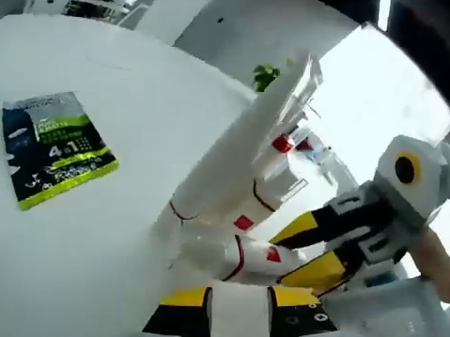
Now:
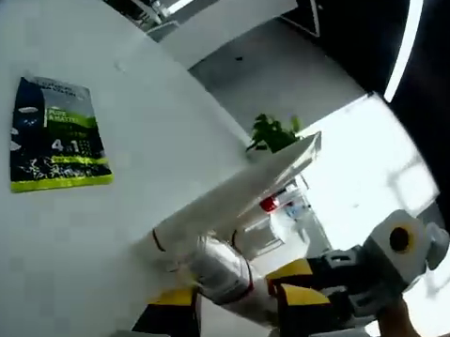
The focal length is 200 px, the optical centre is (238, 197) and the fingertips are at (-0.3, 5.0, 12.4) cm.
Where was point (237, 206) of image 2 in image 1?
[246, 155]
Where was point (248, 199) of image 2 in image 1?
[256, 144]
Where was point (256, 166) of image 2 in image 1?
[256, 104]
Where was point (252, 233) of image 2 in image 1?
[272, 179]
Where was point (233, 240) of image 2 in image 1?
[254, 191]
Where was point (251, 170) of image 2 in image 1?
[249, 111]
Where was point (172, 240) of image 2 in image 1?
[188, 207]
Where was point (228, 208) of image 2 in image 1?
[237, 159]
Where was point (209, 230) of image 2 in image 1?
[223, 187]
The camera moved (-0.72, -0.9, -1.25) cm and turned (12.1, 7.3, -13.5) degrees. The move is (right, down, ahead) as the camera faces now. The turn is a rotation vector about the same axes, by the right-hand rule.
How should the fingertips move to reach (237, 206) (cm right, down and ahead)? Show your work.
In image 1: (246, 155)
Lens distortion: small
Corrected for the turn = (246, 155) rotated by (-12.1, -7.3, 13.5) degrees = (225, 197)
Disparity in x = 225 - 237 = -12 px
Pixels from centre = 225 - 238 = -13 px
Depth = (focal length · move right - pixels from centre · move ahead) / disparity = (200 · (-0.72) - (-13) · (-1.25)) / (-12) = (-144 - 16.25) / (-12) = -160.25 / (-12) = 13.4 cm
Right of the camera = (x - centre x) · depth / focal length = (237 - 238) · 13.4 / 200 = -0.1 cm
Down from the camera = (y - centre y) · depth / focal length = (206 - 197) · 13.4 / 200 = 0.6 cm
From the fingertips = (right, down, depth) - fingertips = (-0.1, 0.6, 13.4) - (-0.3, 5.0, 12.4) = (0.2, -4.4, 1.0) cm
Would closing now pinch that exact spot? no
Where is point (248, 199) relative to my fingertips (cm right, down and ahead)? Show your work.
In image 1: (256, 144)
Lens distortion: too large to triangulate
Depth by eye ≈ 13.9 cm
Right of the camera = (x - centre x) · depth / focal length = (248 - 238) · 13.9 / 200 = 0.7 cm
Down from the camera = (y - centre y) · depth / focal length = (199 - 197) · 13.9 / 200 = 0.1 cm
From the fingertips = (right, down, depth) - fingertips = (0.7, 0.1, 13.9) - (-0.3, 5.0, 12.4) = (1.0, -4.9, 1.5) cm
Would closing now pinch that exact spot? no
